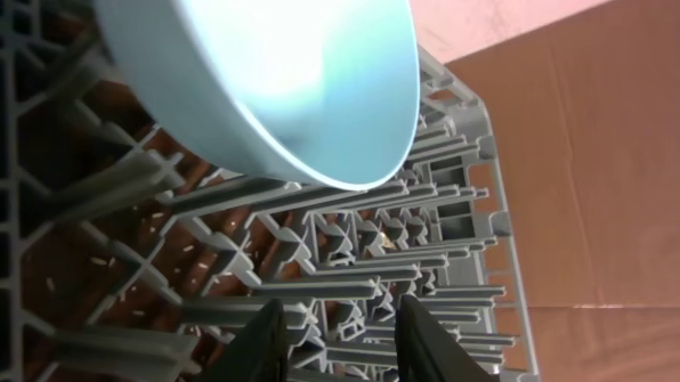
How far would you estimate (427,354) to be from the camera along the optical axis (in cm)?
6.7

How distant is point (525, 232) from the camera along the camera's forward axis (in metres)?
0.563

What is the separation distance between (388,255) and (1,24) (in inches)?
11.31

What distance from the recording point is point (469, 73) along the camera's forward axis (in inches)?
24.11

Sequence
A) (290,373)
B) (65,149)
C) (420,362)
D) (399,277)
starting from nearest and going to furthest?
(420,362) → (65,149) → (290,373) → (399,277)

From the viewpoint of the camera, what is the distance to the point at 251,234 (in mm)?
239

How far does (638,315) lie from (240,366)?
23.67 inches

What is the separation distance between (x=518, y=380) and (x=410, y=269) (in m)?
0.295

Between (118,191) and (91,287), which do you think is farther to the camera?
(91,287)

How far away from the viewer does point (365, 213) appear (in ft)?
1.113

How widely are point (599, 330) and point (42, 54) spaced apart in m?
0.650

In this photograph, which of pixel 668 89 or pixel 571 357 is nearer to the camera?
pixel 668 89

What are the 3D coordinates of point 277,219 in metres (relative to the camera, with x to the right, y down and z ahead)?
(-0.043, 0.020, 0.255)

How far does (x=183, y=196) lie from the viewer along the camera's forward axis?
18.8 centimetres

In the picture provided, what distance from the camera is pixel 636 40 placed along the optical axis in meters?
0.486

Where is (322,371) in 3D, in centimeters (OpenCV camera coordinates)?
(-1.2, 12.5, 25.6)

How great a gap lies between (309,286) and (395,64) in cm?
12.9

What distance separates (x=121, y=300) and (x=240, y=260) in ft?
0.201

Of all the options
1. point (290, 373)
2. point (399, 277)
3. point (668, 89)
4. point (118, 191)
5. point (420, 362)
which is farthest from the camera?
point (668, 89)

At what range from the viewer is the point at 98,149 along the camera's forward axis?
0.555 feet

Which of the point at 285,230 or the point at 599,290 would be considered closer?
the point at 285,230

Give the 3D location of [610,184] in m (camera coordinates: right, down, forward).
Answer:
(0.365, -0.009, 0.500)

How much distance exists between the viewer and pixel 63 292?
5.92 inches
